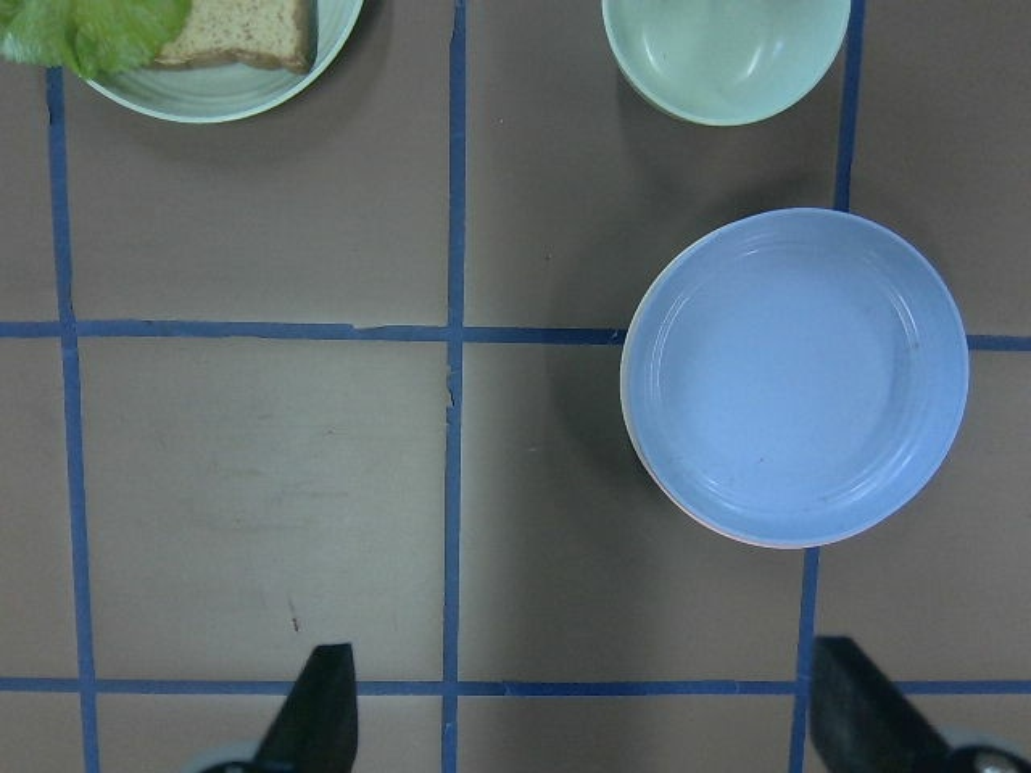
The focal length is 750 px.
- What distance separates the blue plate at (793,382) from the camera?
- 479 millimetres.
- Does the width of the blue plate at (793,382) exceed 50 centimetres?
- No.
